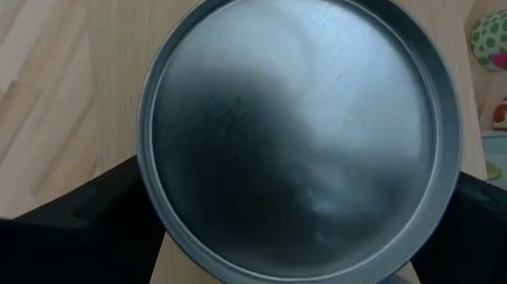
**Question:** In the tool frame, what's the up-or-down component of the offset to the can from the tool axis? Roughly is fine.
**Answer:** 2 cm up

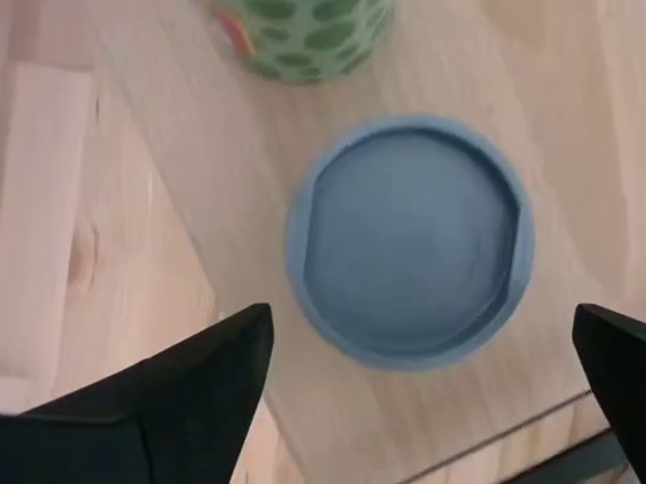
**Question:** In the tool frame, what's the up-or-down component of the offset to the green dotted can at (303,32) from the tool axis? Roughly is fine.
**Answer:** 7 cm up

